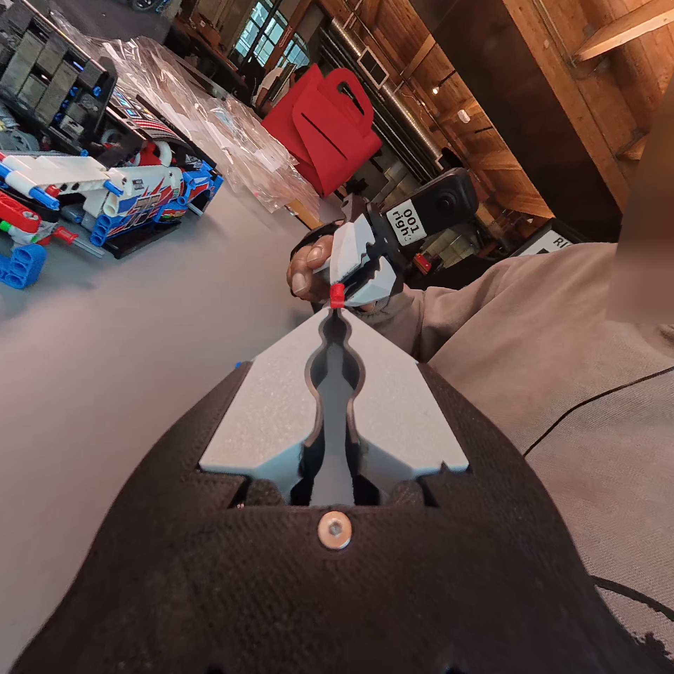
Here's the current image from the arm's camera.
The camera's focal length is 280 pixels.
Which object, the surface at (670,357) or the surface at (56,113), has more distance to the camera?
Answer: the surface at (670,357)
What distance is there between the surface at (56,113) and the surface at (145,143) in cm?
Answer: 4.3 centimeters
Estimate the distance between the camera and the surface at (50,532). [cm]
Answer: 9.4 centimeters
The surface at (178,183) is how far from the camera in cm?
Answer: 24.4 centimeters
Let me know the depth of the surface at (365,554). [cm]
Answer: 4.7 centimeters
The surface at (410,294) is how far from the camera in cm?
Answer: 44.6 centimeters
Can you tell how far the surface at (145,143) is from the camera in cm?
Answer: 18.7 centimeters
